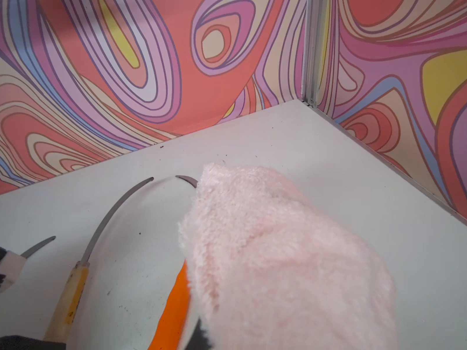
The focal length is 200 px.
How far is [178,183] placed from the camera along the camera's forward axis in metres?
0.43

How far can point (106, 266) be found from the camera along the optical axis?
0.33 metres

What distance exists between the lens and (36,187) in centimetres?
52.3

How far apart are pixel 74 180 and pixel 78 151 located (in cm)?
8.0

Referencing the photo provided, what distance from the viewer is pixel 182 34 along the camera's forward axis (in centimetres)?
46.4

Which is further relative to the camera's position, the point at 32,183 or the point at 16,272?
the point at 32,183

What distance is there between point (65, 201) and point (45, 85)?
24.7 centimetres

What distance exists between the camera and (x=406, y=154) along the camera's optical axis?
1.226 feet

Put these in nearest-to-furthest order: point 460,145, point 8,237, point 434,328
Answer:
point 434,328 → point 460,145 → point 8,237

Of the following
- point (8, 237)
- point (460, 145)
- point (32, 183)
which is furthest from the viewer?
point (32, 183)

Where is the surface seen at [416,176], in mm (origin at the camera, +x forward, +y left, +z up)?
(367, -355, -2)

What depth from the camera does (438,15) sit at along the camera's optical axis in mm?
261

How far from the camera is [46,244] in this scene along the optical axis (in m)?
0.38

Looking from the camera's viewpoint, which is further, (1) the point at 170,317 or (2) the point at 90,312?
(2) the point at 90,312

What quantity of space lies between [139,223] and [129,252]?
0.05 m

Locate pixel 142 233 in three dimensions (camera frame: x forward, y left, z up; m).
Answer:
(0.359, 0.163, -0.098)

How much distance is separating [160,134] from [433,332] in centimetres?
62.9

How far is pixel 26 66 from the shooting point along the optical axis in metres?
0.43

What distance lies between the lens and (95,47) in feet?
1.44

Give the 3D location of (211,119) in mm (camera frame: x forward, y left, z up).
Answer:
(596, 66, 158)

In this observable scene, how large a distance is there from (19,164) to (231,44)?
2.056 feet

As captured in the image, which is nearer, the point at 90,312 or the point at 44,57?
the point at 90,312

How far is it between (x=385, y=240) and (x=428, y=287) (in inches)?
2.41
